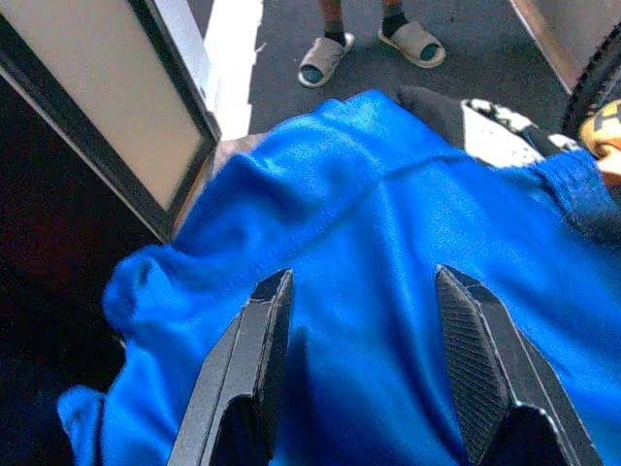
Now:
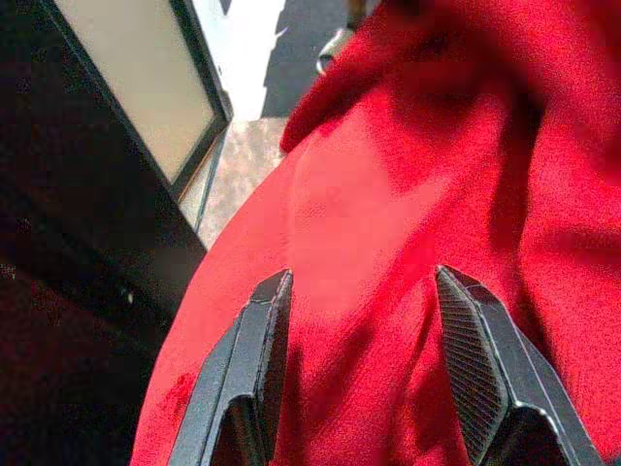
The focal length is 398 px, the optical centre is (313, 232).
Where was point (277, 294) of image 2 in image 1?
on the gripper
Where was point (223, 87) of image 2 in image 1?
[208, 109]
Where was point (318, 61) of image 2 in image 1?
[300, 72]
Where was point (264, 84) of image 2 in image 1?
[248, 102]
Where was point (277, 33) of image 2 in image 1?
[256, 49]
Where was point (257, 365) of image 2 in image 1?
on the gripper
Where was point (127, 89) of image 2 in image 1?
[111, 122]
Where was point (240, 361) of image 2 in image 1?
on the gripper
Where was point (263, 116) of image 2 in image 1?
[250, 133]
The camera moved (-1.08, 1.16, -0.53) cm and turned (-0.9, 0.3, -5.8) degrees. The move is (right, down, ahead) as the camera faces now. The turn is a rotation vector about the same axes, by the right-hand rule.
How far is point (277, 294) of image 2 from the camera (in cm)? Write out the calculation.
In image 1: it moves with the camera, so can't triangulate
Depth ≈ 9.4 cm
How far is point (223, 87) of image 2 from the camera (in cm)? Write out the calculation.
In image 1: (208, 109)
Lens distortion: small
With the camera's turn undone = (208, 109) rotated by (0.9, -0.3, 5.8) degrees = (219, 92)
Disparity in y = 92 - 87 = 5 px, too small to triangulate
Depth ≈ 96.0 cm
